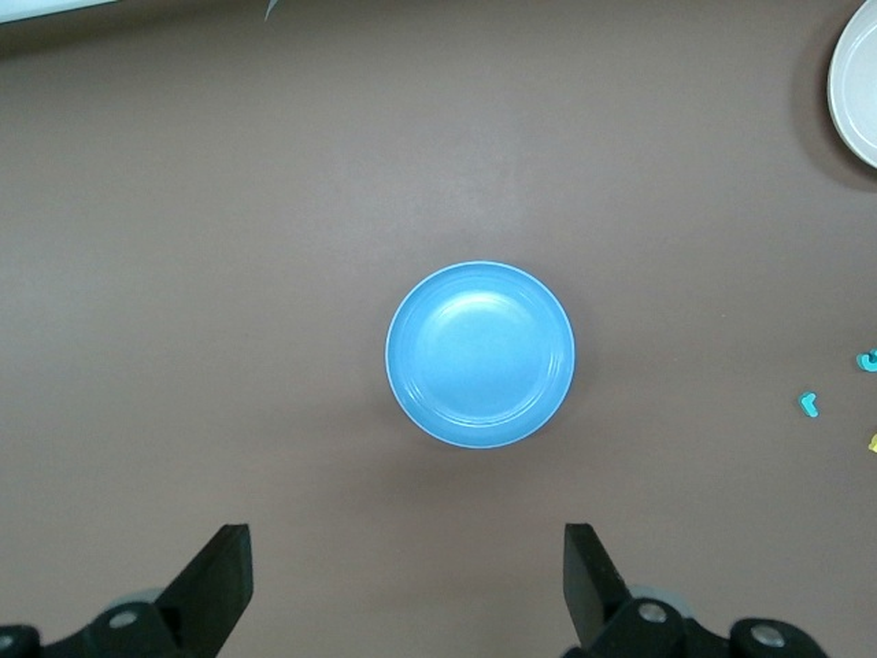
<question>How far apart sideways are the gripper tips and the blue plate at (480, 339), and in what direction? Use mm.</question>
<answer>Right by 50 mm</answer>
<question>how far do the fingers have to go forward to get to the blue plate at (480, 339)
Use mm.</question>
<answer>413 mm</answer>
